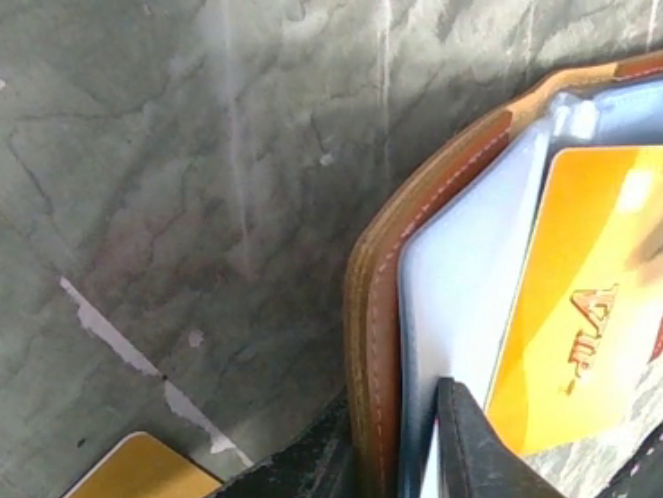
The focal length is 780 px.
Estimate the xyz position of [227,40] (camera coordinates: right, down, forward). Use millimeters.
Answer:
(-14, -28, 111)

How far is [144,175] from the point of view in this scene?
0.370 feet

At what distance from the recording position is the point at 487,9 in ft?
0.452

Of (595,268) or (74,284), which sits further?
(595,268)

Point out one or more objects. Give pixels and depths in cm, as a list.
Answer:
- orange card (597, 299): 17.2 cm

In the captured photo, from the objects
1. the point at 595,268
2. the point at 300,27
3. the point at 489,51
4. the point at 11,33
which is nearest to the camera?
the point at 11,33

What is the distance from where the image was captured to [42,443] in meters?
0.121

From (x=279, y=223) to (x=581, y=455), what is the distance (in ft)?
0.560

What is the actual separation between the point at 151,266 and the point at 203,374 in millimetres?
24

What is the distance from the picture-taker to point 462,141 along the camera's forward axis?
0.457ft

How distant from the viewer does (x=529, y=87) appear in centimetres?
15.3

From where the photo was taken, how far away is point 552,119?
0.149 meters

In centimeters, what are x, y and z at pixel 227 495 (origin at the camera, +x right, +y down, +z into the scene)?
(-1.2, 2.8, 8.9)

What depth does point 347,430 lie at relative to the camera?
11.2cm

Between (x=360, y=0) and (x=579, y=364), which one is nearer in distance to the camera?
(x=360, y=0)

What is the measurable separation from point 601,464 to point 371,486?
0.595 ft

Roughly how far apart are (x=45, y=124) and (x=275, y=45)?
0.034 meters

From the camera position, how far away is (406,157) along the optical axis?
142 millimetres
